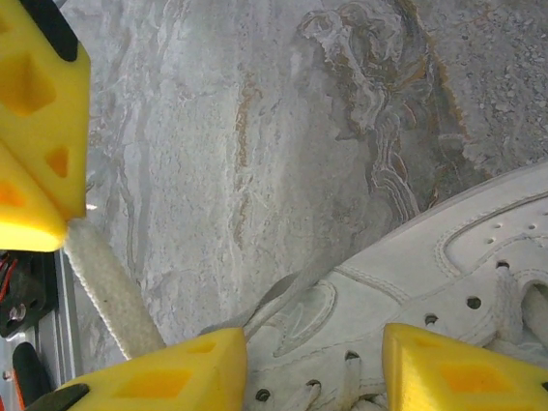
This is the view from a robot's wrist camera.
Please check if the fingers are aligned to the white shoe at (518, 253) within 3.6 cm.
No

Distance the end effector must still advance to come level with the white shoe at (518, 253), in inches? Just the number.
0.8

